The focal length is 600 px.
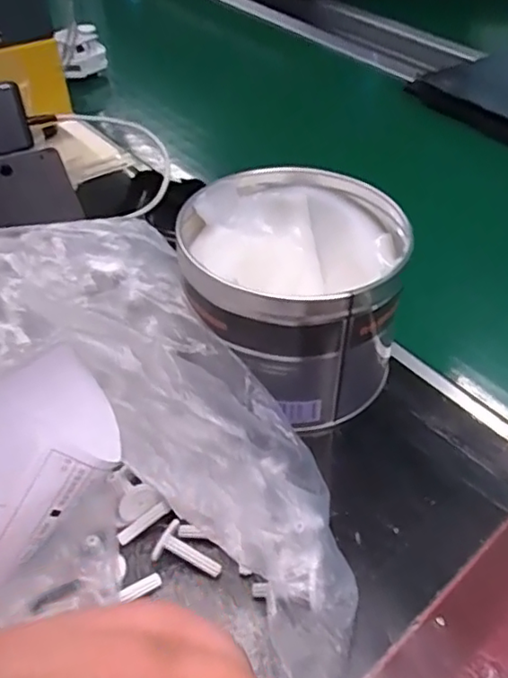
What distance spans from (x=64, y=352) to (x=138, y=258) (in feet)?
0.352

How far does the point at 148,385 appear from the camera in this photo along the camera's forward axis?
0.913 feet

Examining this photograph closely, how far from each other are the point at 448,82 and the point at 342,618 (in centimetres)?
65.7

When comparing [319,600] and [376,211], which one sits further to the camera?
[376,211]

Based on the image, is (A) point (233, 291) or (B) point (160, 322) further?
(B) point (160, 322)

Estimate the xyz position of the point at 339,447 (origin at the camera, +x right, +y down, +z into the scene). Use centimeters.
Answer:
(5.0, 6.4, 34.7)

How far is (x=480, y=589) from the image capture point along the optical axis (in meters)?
0.279

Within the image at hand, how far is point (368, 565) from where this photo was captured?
29.2 centimetres

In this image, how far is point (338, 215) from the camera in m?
0.371

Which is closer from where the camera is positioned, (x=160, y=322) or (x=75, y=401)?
(x=75, y=401)

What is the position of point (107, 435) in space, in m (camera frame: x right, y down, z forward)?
(-0.070, 0.046, 0.297)

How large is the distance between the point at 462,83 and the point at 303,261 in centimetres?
48.1

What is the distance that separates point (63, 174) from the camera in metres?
0.441

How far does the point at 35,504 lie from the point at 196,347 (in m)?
0.109

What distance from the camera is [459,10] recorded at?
1.136 meters

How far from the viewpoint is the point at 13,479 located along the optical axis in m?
0.285

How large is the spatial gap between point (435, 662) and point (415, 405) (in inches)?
5.95

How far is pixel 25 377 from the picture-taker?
0.916 feet

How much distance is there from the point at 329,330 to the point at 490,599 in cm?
14.9

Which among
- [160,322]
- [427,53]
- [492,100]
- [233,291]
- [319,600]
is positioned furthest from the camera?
[427,53]

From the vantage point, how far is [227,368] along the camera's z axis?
1.040 ft

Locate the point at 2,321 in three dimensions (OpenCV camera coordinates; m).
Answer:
(-0.135, -0.009, 0.341)

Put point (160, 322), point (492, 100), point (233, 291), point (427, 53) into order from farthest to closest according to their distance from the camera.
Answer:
point (427, 53)
point (492, 100)
point (160, 322)
point (233, 291)
